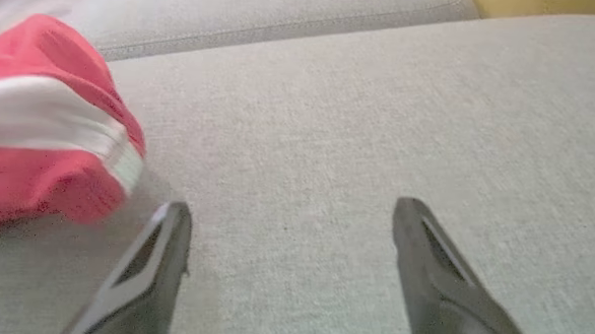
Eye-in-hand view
In this image, the depth of pixel (x=139, y=15) is roughly 61.2 cm.
Looking at pixel (x=567, y=317) and pixel (x=88, y=263), the one further back is pixel (x=88, y=263).
Between pixel (x=380, y=186) and pixel (x=316, y=2), the one more in the foreground is pixel (x=380, y=186).
In camera coordinates, pixel (x=179, y=48) has a depth of 59.2 cm.
The actual distance between pixel (x=567, y=317) and pixel (x=316, y=2) is close to 49.4 cm.
The photo places pixel (x=461, y=32) at a depth of 41.1 cm.
